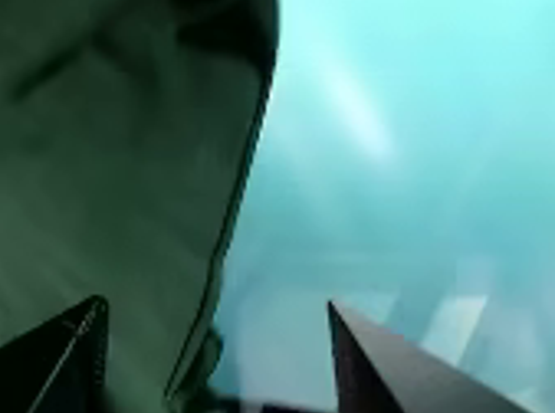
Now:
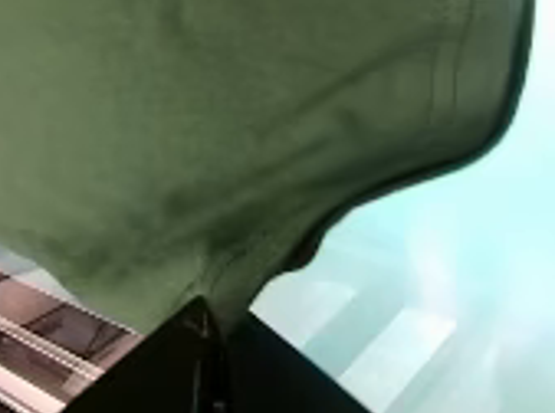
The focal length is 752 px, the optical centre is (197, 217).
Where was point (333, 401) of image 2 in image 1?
on the gripper
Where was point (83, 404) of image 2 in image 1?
on the gripper
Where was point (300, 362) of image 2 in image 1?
on the gripper
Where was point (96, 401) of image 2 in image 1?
on the gripper
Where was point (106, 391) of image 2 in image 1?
on the gripper
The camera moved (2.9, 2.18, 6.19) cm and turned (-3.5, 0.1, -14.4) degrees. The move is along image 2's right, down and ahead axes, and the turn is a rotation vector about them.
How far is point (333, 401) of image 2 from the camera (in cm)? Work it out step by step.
In image 1: it moves with the camera, so can't triangulate
Estimated depth ≈ 11.4 cm
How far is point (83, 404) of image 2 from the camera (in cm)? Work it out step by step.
In image 1: it moves with the camera, so can't triangulate
Estimated depth ≈ 11.1 cm
